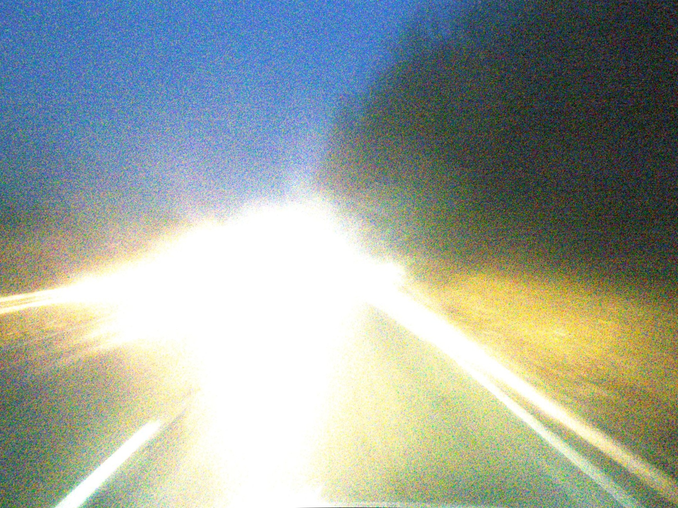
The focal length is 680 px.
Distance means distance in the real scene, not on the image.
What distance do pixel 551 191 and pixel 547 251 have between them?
442 centimetres

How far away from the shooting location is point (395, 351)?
10825 mm

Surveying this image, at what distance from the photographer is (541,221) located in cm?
2218

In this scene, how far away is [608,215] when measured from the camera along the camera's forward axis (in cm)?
1669

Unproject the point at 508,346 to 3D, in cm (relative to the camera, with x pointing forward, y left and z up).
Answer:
(1053, -261, -137)

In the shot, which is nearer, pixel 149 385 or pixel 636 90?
pixel 149 385

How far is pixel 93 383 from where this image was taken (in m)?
8.14

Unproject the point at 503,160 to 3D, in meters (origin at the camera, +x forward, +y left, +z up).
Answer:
(25.44, -6.15, 3.34)

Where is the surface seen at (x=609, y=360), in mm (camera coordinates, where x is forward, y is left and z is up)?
(8445, -3362, -1264)

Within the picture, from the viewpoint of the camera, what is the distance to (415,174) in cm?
4721

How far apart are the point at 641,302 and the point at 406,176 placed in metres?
38.7

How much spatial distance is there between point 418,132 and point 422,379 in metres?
27.7

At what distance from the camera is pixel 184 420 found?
21.0 feet

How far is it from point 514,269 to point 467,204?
20.6 meters

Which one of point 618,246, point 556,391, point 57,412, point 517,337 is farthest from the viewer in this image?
point 618,246

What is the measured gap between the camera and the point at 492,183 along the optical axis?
29.8 meters

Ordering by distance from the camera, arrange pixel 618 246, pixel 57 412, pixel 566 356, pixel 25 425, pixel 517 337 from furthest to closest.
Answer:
1. pixel 618 246
2. pixel 517 337
3. pixel 566 356
4. pixel 57 412
5. pixel 25 425

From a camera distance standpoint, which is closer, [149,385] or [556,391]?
[556,391]

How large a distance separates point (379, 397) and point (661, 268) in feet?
17.2

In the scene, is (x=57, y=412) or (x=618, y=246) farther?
(x=618, y=246)

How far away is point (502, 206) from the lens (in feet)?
90.1

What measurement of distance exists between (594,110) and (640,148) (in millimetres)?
3547

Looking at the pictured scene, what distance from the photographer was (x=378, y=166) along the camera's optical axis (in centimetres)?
5477
